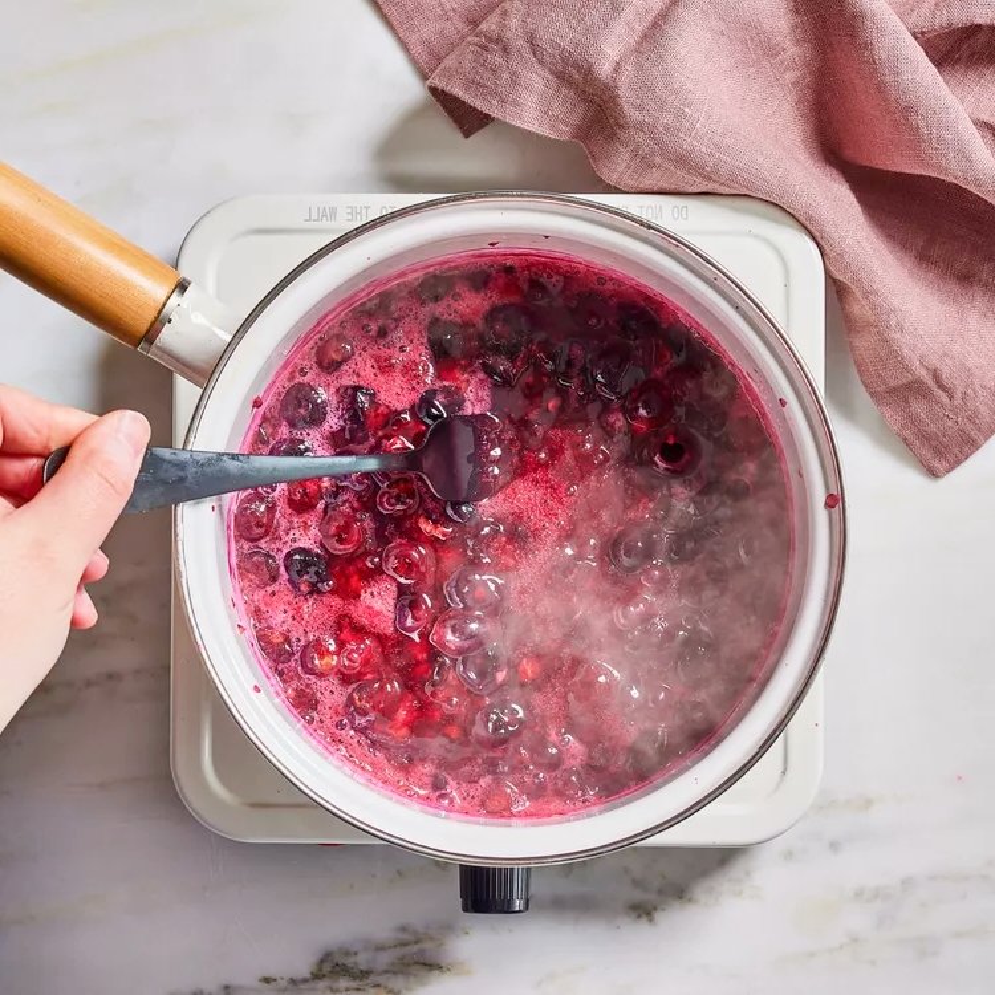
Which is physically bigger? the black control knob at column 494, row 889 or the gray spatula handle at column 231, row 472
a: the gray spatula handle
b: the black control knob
a

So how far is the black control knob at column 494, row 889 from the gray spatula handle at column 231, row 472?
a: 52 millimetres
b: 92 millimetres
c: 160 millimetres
c

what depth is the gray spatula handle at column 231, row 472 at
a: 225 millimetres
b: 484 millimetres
b

